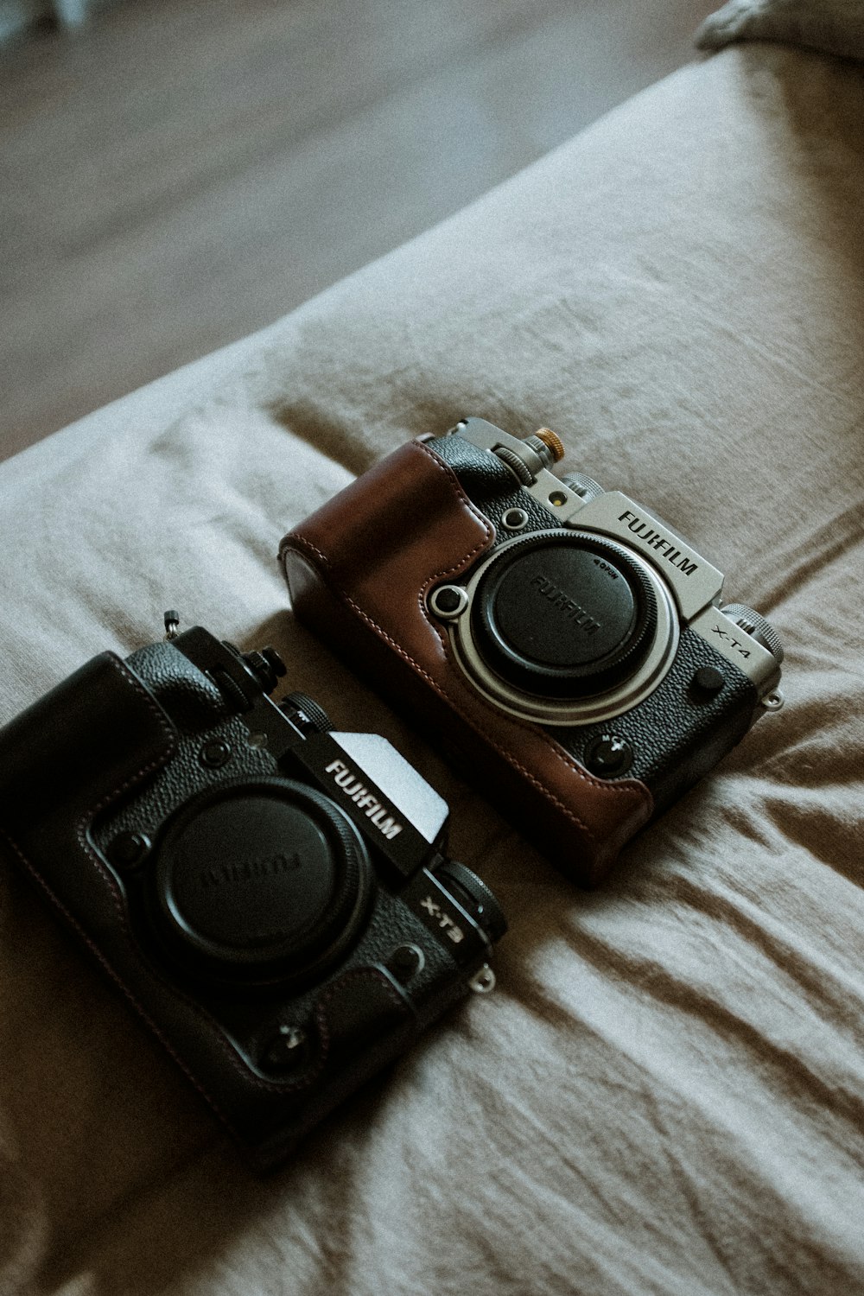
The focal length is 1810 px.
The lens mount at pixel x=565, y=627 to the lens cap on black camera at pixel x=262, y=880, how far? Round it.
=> about 4 inches
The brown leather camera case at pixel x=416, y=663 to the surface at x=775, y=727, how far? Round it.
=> about 4 inches
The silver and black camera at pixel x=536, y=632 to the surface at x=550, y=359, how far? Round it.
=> about 5 inches
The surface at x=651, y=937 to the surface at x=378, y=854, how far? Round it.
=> about 3 inches
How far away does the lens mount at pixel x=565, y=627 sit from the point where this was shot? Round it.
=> about 19 inches
